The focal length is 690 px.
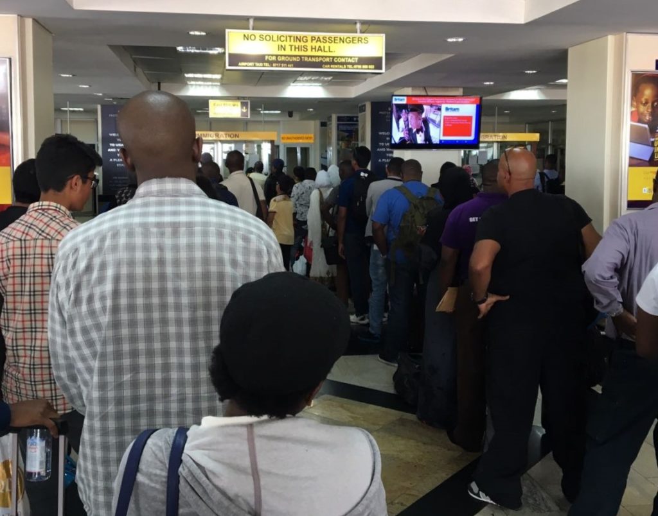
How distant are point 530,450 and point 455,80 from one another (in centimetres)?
705

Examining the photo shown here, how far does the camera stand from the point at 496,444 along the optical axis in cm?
327

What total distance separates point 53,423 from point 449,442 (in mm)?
2690

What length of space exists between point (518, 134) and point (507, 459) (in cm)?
1610

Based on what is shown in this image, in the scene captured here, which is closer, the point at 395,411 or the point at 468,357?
the point at 468,357

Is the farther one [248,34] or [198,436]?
[248,34]

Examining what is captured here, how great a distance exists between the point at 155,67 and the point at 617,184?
302 inches

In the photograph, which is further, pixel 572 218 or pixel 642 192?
pixel 642 192

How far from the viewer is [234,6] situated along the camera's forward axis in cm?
547

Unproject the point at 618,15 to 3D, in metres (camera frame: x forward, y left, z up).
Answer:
(5.32, -2.24, 1.88)

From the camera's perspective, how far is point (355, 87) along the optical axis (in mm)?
12867

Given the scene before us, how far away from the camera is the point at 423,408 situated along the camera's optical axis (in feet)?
14.3

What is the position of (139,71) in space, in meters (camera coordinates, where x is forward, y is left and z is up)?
(10.92, 3.02, 2.97)

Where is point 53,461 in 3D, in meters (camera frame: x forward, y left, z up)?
(2.66, 1.07, -0.79)

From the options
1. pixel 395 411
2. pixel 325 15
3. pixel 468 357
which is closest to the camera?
pixel 468 357

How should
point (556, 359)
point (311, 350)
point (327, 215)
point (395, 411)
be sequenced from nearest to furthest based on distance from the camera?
point (311, 350), point (556, 359), point (395, 411), point (327, 215)

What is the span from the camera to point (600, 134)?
20.7 ft

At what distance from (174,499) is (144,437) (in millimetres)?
113

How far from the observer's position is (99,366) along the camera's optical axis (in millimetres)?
1558

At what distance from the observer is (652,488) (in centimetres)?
356

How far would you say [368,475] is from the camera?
112 centimetres

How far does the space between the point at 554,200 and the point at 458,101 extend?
22.1ft

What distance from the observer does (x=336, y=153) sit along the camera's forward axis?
54.0ft
